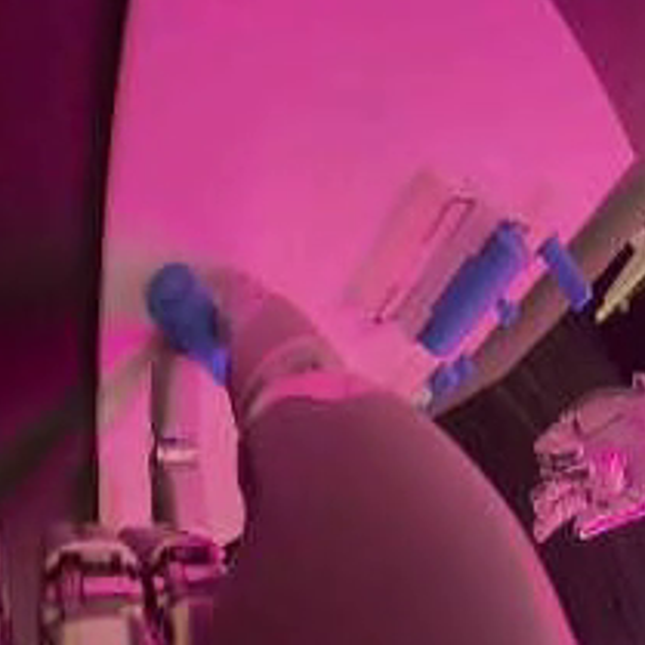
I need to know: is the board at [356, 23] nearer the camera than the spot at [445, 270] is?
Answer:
yes
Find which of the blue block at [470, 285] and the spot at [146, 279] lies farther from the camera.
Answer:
the blue block at [470, 285]
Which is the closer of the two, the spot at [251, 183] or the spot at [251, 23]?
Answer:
the spot at [251, 23]
